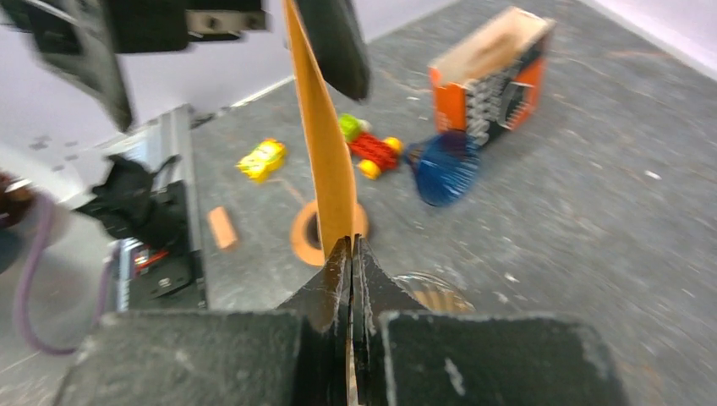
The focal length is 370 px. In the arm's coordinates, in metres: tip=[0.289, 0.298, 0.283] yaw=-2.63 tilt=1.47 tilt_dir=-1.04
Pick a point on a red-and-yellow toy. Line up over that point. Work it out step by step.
Red-and-yellow toy: at (368, 148)
Spot straight below the gripper: (352, 245)
Gap right in the picture ≈ -0.042 m (measured in the arm's xy plane; from this camera angle, the point appears right of the landing spot)
Gap up in the picture ≈ 0.273 m
Picture right, in the arm's axes = (cos(yaw), sin(yaw)) = (cos(-2.63), sin(-2.63)) = (-0.872, -0.490)
Picture up, in the arm's axes = (-sin(yaw), cos(yaw)) = (0.490, -0.872)
Move = gap right · picture right + gap up · picture up = -0.042 · (-0.872, -0.490) + 0.273 · (0.490, -0.872) = (0.170, -0.217) m
Target = tip + move = (0.289, 0.298) + (0.170, -0.217) = (0.459, 0.081) m
Length of the move = √(0.170² + (-0.217)²) = 0.276 m
Lined up to begin with (within 0.02 m)? 0.276 ≥ 0.02, so no
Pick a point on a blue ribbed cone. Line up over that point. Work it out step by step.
Blue ribbed cone: at (444, 170)
Spot straight below the gripper: (352, 245)
Gap right in the picture ≈ 0.055 m
Gap up in the picture ≈ 0.222 m
Picture right, in the arm's axes = (cos(yaw), sin(yaw)) = (cos(-2.63), sin(-2.63)) = (-0.872, -0.490)
Picture up, in the arm's axes = (-sin(yaw), cos(yaw)) = (0.490, -0.872)
Move = gap right · picture right + gap up · picture up = 0.055 · (-0.872, -0.490) + 0.222 · (0.490, -0.872) = (0.061, -0.221) m
Target = tip + move = (0.289, 0.298) + (0.061, -0.221) = (0.350, 0.077) m
Length of the move = √(0.061² + (-0.221)²) = 0.229 m
Lined up to begin with (within 0.02 m)? 0.229 ≥ 0.02, so no
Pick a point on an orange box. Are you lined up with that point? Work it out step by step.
Orange box: at (495, 72)
Spot straight below the gripper: (352, 245)
Gap right in the picture ≈ 0.118 m
Gap up in the picture ≈ 0.259 m
Picture right, in the arm's axes = (cos(yaw), sin(yaw)) = (cos(-2.63), sin(-2.63)) = (-0.872, -0.490)
Picture up, in the arm's axes = (-sin(yaw), cos(yaw)) = (0.490, -0.872)
Move = gap right · picture right + gap up · picture up = 0.118 · (-0.872, -0.490) + 0.259 · (0.490, -0.872) = (0.024, -0.284) m
Target = tip + move = (0.289, 0.298) + (0.024, -0.284) = (0.313, 0.014) m
Length of the move = √(0.024² + (-0.284)²) = 0.285 m
Lined up (within 0.02 m)? 0.285 ≥ 0.02, so no
